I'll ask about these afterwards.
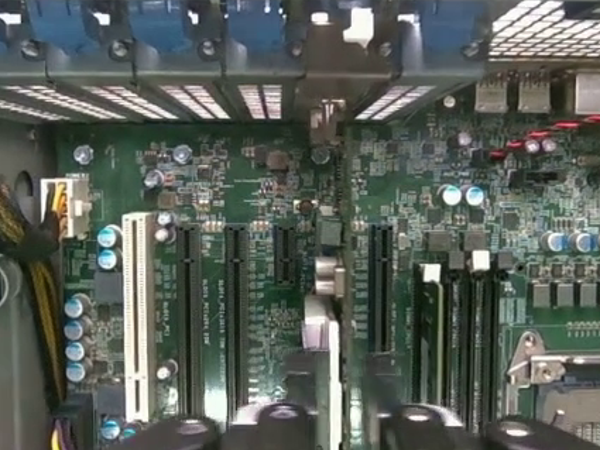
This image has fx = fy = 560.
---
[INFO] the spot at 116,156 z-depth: 0.235 metres
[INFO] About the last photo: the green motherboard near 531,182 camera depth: 0.238 metres
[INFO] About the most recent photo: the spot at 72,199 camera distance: 0.215 metres
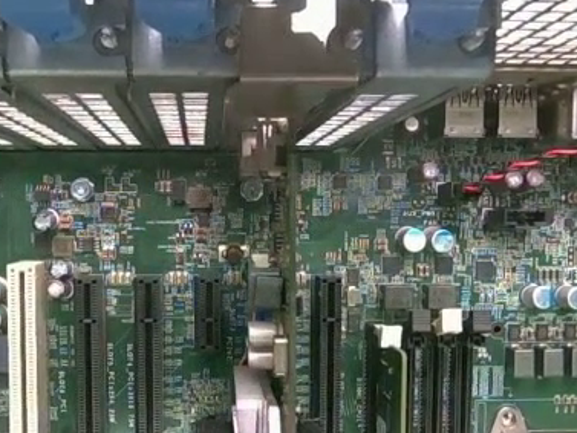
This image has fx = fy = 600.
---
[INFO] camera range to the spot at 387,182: 0.217 metres
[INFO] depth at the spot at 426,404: 0.216 metres
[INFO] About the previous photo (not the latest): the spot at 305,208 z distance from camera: 0.238 metres
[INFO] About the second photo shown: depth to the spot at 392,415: 0.195 metres
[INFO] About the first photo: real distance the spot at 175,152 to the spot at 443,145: 0.115 metres
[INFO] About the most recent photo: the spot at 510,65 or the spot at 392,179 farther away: the spot at 392,179
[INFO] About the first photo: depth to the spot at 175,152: 0.235 metres
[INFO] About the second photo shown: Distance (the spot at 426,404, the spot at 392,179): 0.080 metres
